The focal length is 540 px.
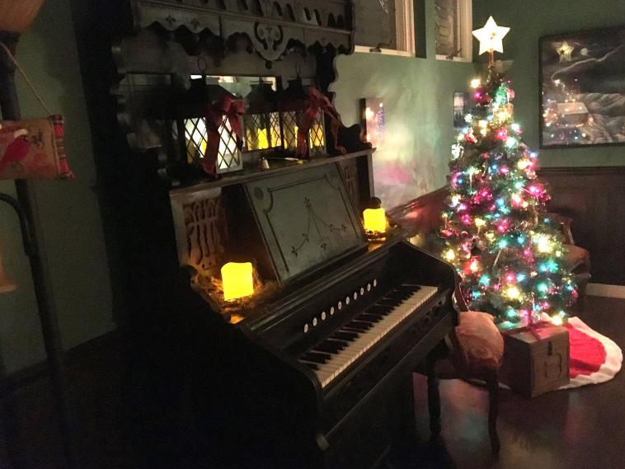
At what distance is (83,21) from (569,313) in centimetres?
401

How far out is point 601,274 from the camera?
4.75 m

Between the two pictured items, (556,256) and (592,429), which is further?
(556,256)

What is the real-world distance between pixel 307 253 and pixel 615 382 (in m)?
2.37

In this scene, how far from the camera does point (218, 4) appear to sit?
5.67ft

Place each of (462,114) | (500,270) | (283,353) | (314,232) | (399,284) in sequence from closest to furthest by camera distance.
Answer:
(283,353) → (314,232) → (399,284) → (500,270) → (462,114)

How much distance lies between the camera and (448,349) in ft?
8.52

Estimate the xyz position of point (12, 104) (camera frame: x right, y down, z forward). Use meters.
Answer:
(-0.70, -0.31, 1.26)

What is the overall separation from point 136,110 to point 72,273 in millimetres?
544

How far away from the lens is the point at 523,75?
482 centimetres

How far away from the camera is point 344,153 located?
93.7 inches

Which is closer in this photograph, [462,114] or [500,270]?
[500,270]

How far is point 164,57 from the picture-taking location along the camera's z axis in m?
1.75

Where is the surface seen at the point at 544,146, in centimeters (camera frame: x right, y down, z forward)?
(211, -80, 485)

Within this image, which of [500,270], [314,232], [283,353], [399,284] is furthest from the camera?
[500,270]

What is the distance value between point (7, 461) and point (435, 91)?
3627 mm

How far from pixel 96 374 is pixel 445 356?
162cm

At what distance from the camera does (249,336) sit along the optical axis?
155 centimetres

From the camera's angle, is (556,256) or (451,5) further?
(451,5)

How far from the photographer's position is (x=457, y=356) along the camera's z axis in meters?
2.66

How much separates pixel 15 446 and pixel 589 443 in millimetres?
2563

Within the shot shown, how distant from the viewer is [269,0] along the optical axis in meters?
1.93

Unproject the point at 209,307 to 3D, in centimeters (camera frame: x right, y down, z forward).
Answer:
(-30, 21, 157)
